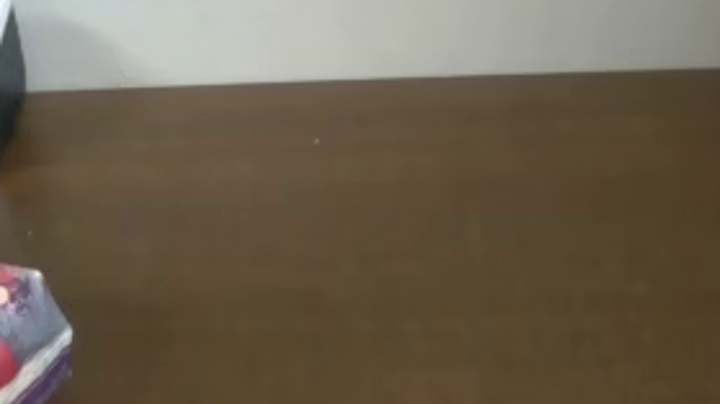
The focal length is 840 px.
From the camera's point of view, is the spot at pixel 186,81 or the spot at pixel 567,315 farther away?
spot at pixel 186,81

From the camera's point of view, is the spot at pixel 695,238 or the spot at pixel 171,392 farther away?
spot at pixel 695,238

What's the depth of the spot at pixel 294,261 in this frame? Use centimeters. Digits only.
42.6

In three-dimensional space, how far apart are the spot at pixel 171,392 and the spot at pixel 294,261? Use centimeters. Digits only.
10.6

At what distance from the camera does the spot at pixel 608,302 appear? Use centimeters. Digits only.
40.1

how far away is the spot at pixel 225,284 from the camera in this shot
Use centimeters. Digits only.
41.1

